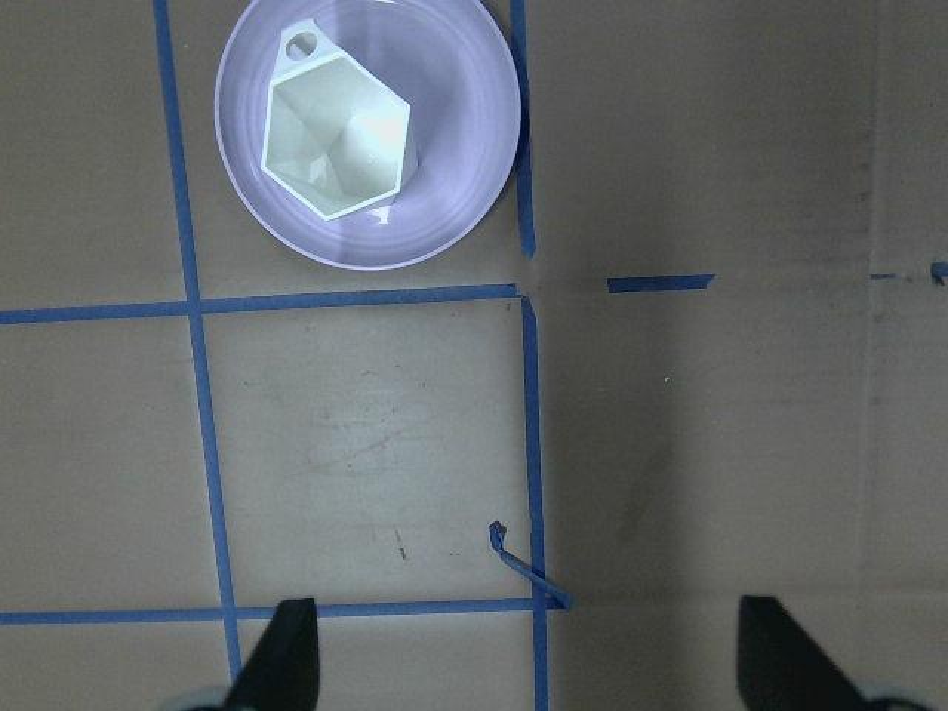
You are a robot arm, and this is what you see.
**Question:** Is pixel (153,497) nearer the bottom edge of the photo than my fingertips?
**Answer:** No

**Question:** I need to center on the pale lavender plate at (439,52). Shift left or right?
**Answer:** Left

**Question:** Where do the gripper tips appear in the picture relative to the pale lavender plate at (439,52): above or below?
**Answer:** Below

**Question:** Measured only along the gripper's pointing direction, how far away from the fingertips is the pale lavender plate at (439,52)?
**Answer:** Around 32.1 centimeters

